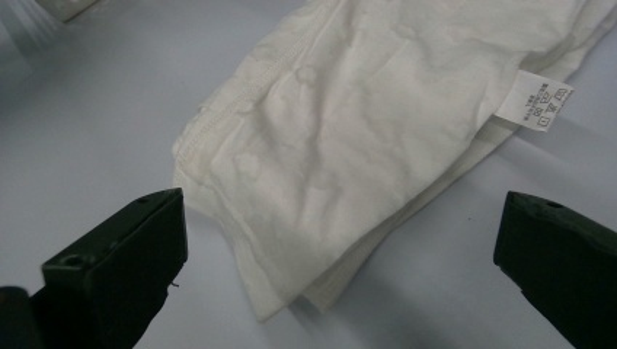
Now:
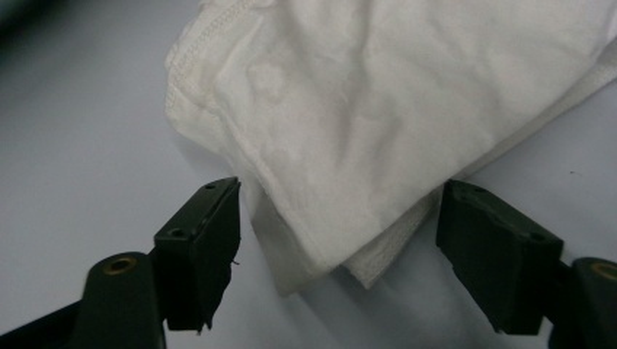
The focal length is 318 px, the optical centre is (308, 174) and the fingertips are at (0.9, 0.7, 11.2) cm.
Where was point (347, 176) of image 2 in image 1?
[303, 231]
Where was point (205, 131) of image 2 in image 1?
[203, 202]
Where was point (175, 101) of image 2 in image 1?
[180, 180]
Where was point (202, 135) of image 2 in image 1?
[201, 205]
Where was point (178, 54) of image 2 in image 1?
[182, 146]
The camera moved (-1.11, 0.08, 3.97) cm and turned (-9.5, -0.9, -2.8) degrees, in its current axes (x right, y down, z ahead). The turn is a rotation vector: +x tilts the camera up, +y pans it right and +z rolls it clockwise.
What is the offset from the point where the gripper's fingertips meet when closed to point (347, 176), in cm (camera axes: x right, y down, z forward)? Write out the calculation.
Match in image 1: (303, 231)
Lens distortion: small
With the camera's turn undone = (303, 231) rotated by (9.5, 0.9, 2.8) degrees = (307, 178)
Disparity in x = 307 - 347 = -40 px
Pixels from centre = 307 - 308 = -1 px
Depth = (focal length · move right - pixels from centre · move ahead) / disparity = (318 · (-1.11) - (-1) · 3.97) / (-40) = (-352.98 - (-3.97)) / (-40) = -349.01 / (-40) = 8.7 cm
Right of the camera = (x - centre x) · depth / focal length = (347 - 308) · 8.7 / 318 = 1.1 cm
Down from the camera = (y - centre y) · depth / focal length = (176 - 174) · 8.7 / 318 = 0.1 cm
Offset = (right, down, depth) - fingertips = (1.1, 0.1, 8.7) - (0.9, 0.7, 11.2) = (0.2, -0.6, -2.5) cm
Between the fingers? maybe
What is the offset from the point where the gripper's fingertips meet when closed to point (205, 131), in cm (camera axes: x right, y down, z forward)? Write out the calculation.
Match in image 1: (203, 202)
Lens distortion: small
With the camera's turn undone = (203, 202) rotated by (9.5, 0.9, 2.8) degrees = (209, 144)
Disparity in y = 144 - 131 = 13 px
Pixels from centre = 144 - 174 = -30 px
Depth = (focal length · move down - pixels from centre · move ahead) / disparity = (318 · 0.08 - (-30) · 3.97) / 13 = (25.44 - (-119.1)) / 13 = 144.54 / 13 = 11.1 cm
Right of the camera = (x - centre x) · depth / focal length = (205 - 308) · 11.1 / 318 = -3.6 cm
Down from the camera = (y - centre y) · depth / focal length = (131 - 174) · 11.1 / 318 = -1.5 cm
Offset = (right, down, depth) - fingertips = (-3.6, -1.5, 11.1) - (0.9, 0.7, 11.2) = (-4.5, -2.2, -0.1) cm
Between the fingers? no
